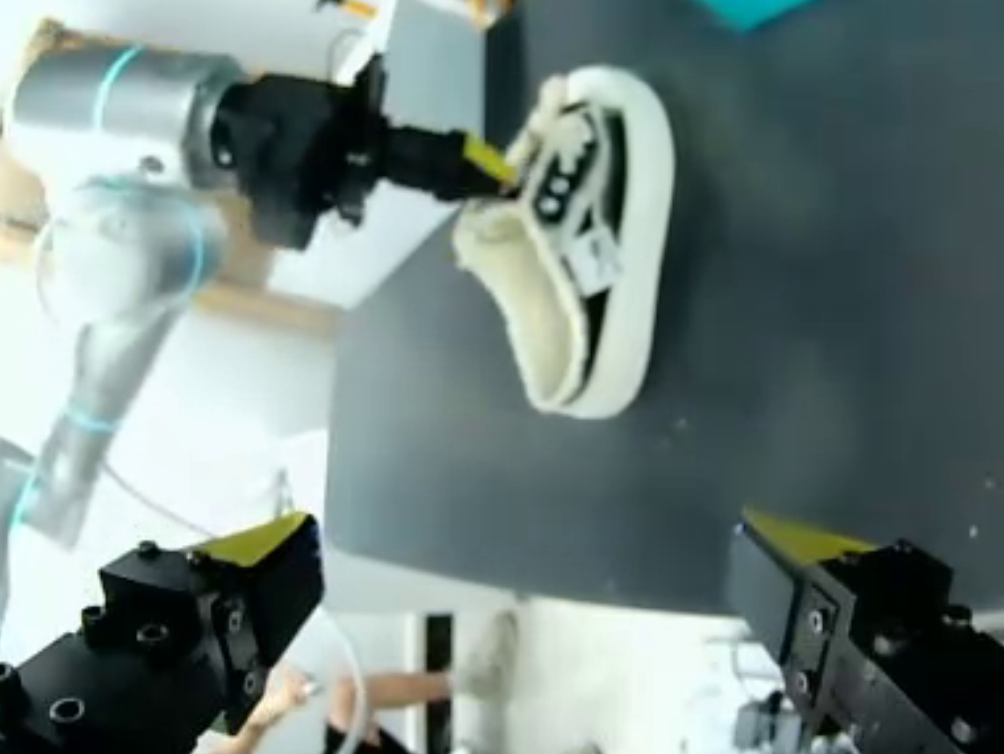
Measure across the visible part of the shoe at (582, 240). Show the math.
True size ≈ 13.9 cm
Opposite edges: (455, 223), (662, 252)
Apparent size = √((662 - 455)² + (252 - 223)²) = 209 px
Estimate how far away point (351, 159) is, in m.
0.32
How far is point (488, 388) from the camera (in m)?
0.49
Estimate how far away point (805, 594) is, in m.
0.08
